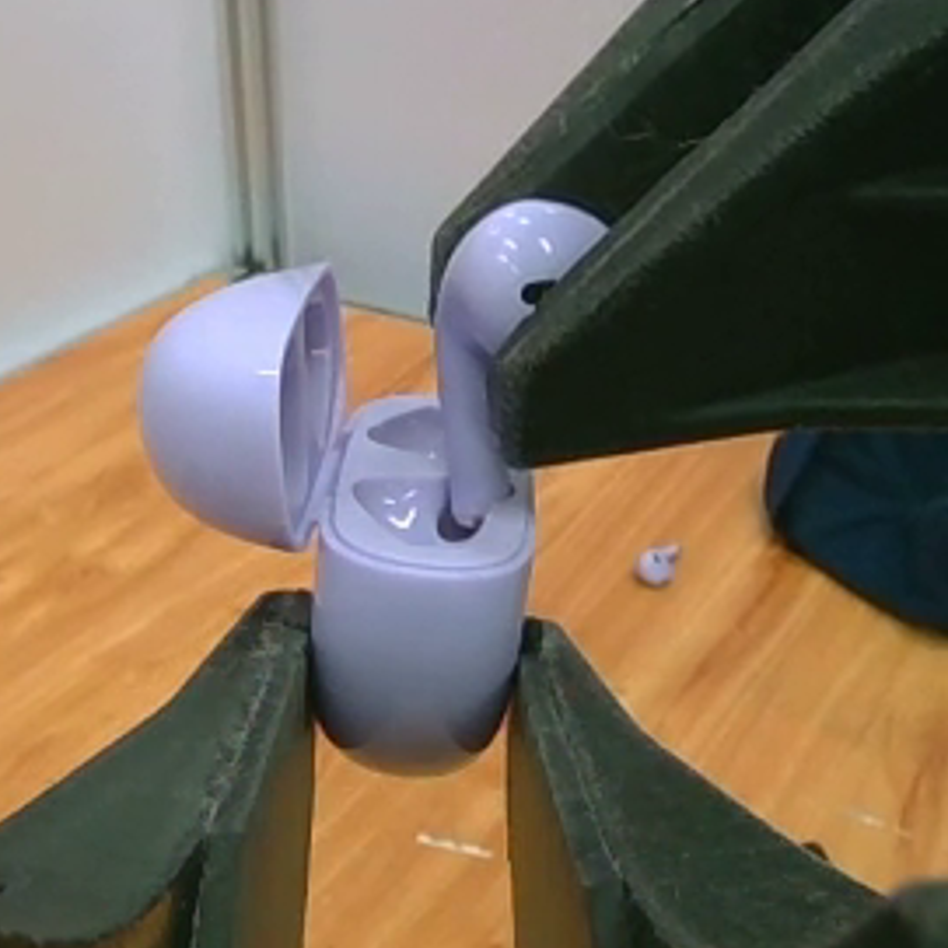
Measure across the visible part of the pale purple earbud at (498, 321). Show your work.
Actual size ≈ 2.5 cm
Opposite edges: (448, 457), (543, 201)
Size in pixels = √((543 - 448)² + (457 - 201)²) = 273 px
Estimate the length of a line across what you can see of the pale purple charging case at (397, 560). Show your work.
Actual size ≈ 4.8 cm
Opposite edges: (220, 290), (498, 714)
Size in pixels = √((498 - 220)² + (714 - 290)²) = 507 px
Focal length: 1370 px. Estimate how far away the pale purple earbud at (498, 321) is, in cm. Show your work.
Distance = focal length × actual size / size in pixels = 1370 × 2.5 / 273 = 12.5 cm
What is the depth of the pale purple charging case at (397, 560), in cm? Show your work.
Distance = focal length × actual size / size in pixels = 1370 × 4.8 / 507 = 13.0 cm
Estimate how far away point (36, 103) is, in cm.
80.8
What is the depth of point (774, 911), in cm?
7.2
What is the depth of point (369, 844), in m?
0.47
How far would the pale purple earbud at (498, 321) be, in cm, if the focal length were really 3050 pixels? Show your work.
Distance = focal length × actual size / size in pixels = 3050 × 2.5 / 273 = 27.9 cm
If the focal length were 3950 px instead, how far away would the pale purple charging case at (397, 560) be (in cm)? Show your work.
Distance = focal length × actual size / size in pixels = 3950 × 4.8 / 507 = 37.4 cm
